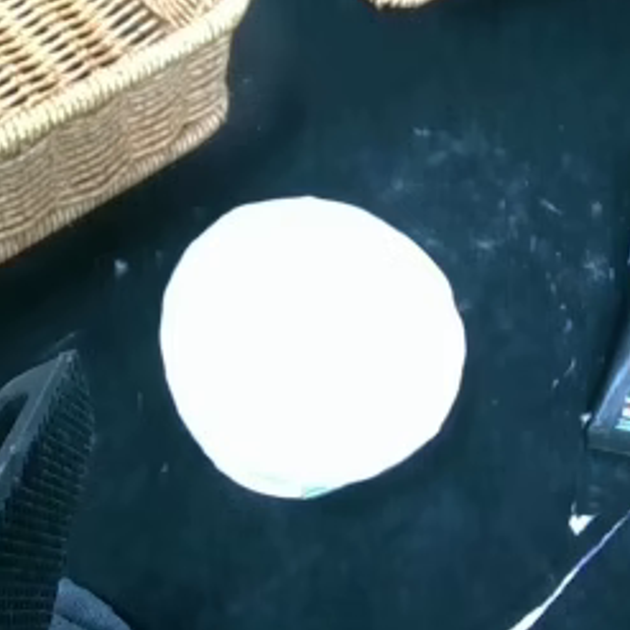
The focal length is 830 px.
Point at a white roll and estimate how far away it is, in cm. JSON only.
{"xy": [309, 320], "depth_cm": 27.8}
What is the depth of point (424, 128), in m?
0.361
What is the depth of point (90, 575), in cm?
27.5
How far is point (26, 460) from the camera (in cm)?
9.5
